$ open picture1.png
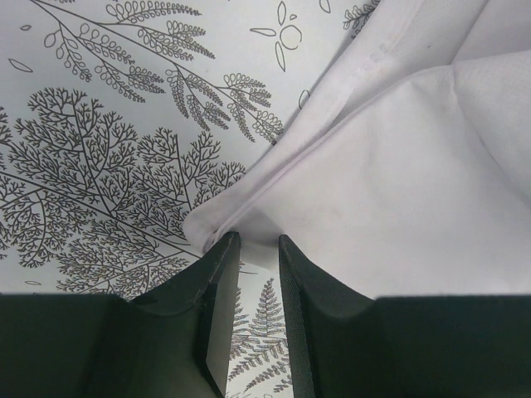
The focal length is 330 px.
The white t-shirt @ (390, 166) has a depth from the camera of 6 inches.
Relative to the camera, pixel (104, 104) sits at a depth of 4 inches.
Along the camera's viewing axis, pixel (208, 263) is 4 inches out.
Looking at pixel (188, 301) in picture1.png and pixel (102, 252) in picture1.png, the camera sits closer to pixel (188, 301) in picture1.png.
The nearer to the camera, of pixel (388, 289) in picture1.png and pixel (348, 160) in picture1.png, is pixel (348, 160) in picture1.png.
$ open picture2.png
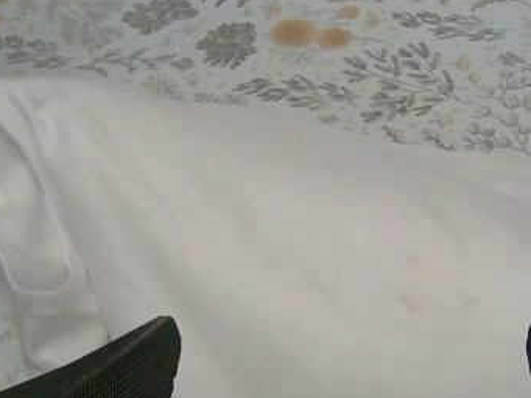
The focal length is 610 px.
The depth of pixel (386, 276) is 13 inches.
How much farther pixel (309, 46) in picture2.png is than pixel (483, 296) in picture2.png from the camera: 9 inches.
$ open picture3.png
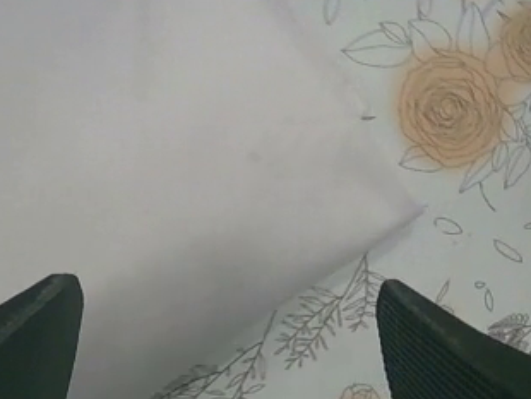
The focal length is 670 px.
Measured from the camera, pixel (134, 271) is 8 inches away.
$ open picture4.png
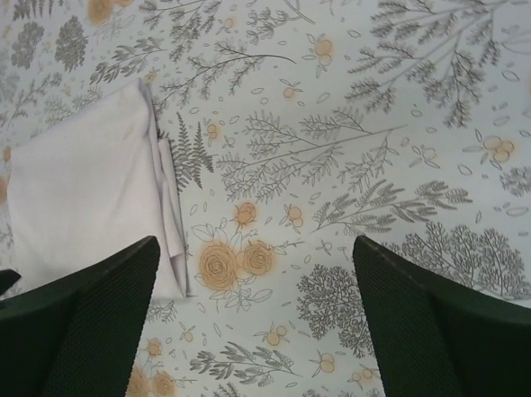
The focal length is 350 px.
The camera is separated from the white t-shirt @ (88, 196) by 14 inches.
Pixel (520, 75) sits 9 inches from the camera.
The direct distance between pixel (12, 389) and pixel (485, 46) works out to 11 inches.
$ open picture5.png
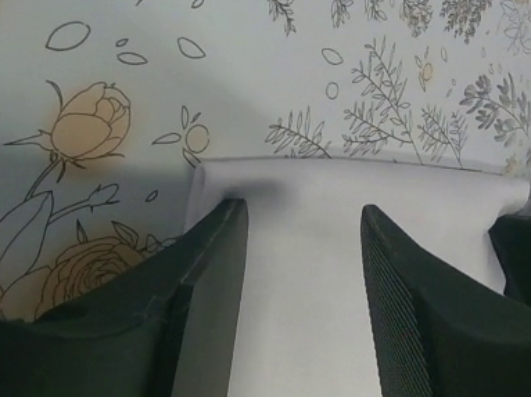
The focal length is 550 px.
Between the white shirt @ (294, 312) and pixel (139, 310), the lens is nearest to pixel (139, 310).
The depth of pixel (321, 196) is 7 inches.
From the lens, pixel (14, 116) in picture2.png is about 15 inches away.
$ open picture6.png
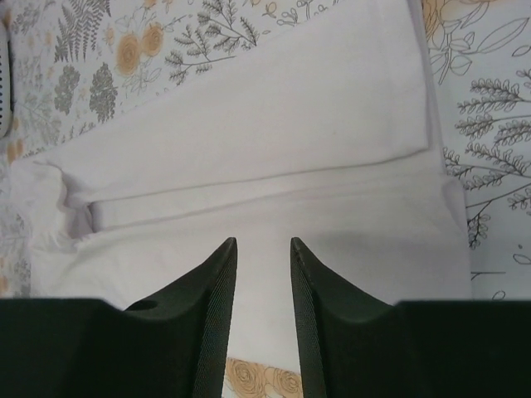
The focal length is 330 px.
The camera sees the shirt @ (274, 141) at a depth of 9 inches.
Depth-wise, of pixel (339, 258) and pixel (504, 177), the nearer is pixel (504, 177).
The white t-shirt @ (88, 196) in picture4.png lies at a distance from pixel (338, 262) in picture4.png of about 10 inches.
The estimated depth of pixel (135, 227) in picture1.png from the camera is 5 inches.
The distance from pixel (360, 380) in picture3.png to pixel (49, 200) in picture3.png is 5 inches.
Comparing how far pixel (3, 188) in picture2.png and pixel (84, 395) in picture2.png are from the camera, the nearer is pixel (84, 395) in picture2.png.
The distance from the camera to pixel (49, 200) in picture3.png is 8 inches.
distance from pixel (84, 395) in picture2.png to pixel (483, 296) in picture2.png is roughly 11 inches
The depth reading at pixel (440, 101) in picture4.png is 9 inches.
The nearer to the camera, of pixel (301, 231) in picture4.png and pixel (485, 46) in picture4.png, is pixel (485, 46) in picture4.png.
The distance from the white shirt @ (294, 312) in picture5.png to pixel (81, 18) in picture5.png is 5 inches.
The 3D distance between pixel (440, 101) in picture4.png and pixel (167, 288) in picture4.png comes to 11 inches.
